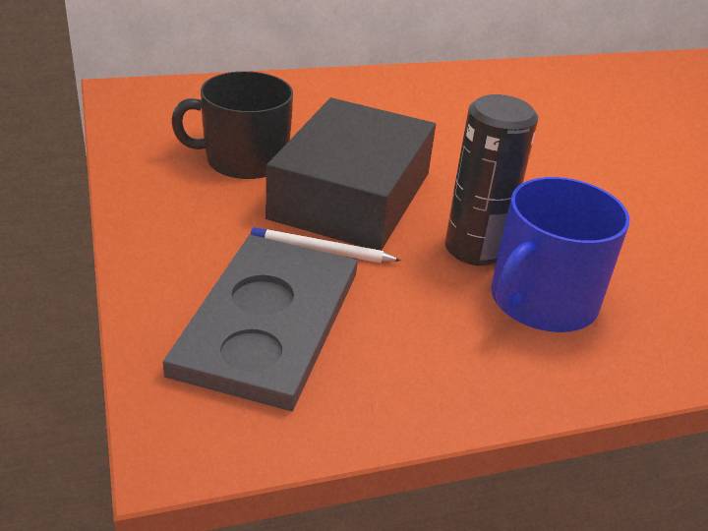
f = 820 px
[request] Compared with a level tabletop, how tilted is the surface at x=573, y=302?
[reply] approx. 90 deg
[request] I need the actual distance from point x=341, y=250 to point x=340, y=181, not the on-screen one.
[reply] approx. 2.2 inches
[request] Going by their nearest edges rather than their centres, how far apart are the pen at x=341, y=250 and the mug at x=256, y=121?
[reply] approx. 3.4 inches
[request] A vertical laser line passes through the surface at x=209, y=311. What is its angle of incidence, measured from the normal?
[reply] approx. 0 deg
